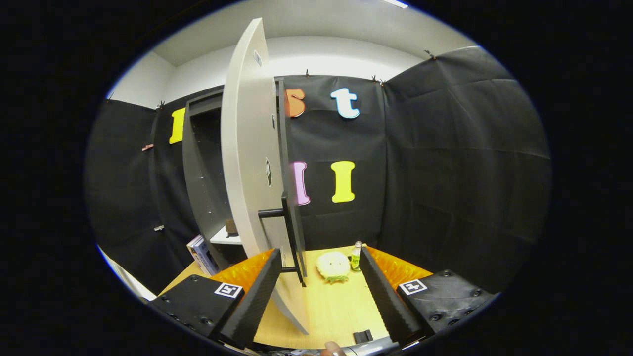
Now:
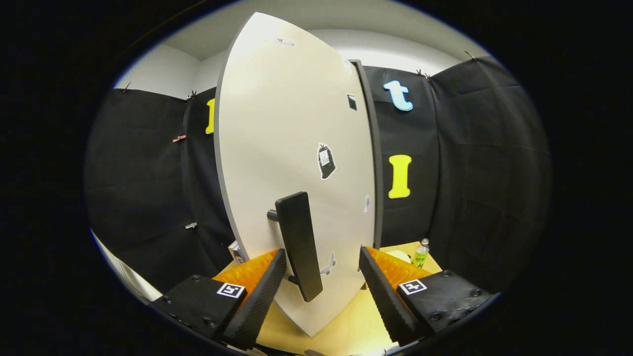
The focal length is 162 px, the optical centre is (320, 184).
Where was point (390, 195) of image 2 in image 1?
[334, 199]
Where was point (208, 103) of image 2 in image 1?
[173, 114]
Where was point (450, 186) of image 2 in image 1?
[398, 189]
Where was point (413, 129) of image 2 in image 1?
[359, 136]
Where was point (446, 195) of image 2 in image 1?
[393, 198]
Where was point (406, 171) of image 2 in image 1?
[350, 176]
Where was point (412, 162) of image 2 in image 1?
[356, 168]
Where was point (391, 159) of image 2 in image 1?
[334, 166]
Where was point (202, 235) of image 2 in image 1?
[169, 237]
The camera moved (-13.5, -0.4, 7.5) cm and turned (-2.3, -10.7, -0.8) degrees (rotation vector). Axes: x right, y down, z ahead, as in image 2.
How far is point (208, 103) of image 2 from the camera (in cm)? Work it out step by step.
Match in image 1: (173, 114)
Lens distortion: too large to triangulate
Depth by eye ≈ 81.9 cm
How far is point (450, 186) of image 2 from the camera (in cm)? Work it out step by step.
Match in image 1: (398, 189)
Lens distortion: too large to triangulate
Depth by eye ≈ 72.1 cm
